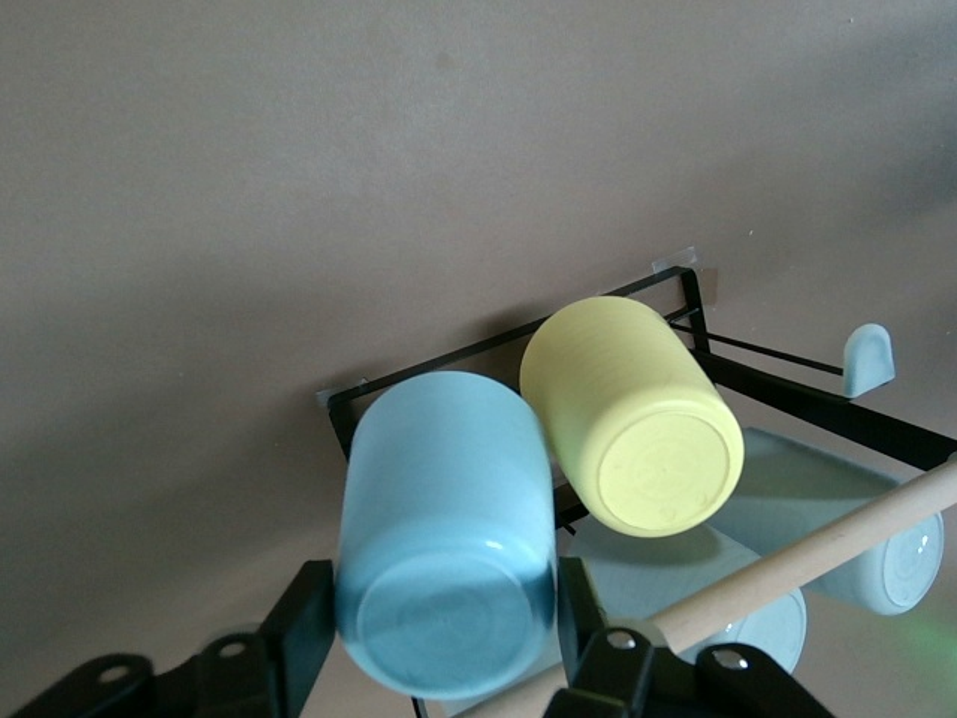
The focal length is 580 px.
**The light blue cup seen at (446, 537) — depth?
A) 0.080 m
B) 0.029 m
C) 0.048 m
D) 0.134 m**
D

